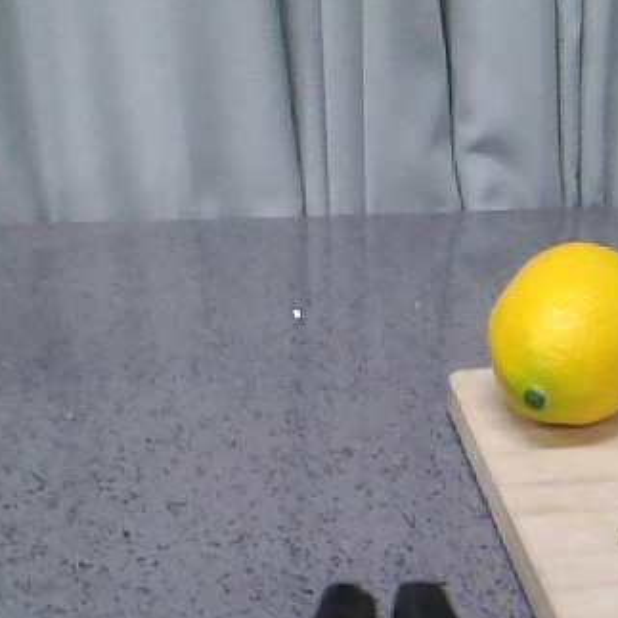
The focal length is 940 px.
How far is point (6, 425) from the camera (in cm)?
42.9
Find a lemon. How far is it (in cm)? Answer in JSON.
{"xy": [573, 326], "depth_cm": 35.2}
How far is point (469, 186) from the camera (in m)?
0.75
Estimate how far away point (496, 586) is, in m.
0.32
